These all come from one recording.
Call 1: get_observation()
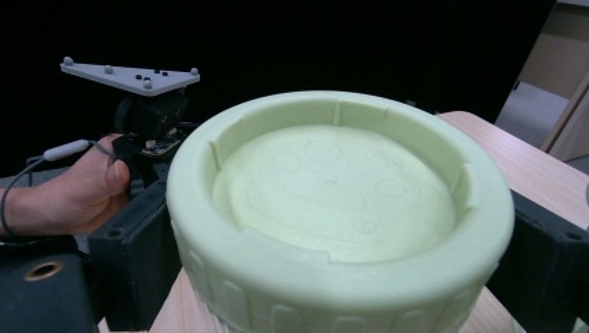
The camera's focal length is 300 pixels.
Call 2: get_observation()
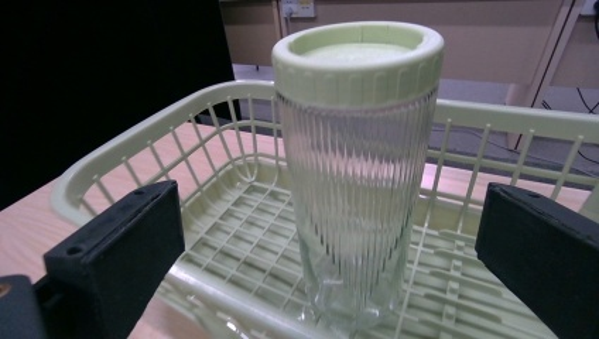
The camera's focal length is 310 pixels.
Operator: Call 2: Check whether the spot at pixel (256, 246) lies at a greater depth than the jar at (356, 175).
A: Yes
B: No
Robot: A: Yes
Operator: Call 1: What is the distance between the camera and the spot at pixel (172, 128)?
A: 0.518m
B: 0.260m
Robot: B: 0.260m
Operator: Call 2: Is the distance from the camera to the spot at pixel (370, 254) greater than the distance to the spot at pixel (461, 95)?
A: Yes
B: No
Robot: B: No
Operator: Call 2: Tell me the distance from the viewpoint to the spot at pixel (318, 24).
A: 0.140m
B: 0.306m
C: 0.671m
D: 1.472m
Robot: D: 1.472m
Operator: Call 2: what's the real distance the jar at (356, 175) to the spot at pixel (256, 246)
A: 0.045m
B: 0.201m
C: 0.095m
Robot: B: 0.201m
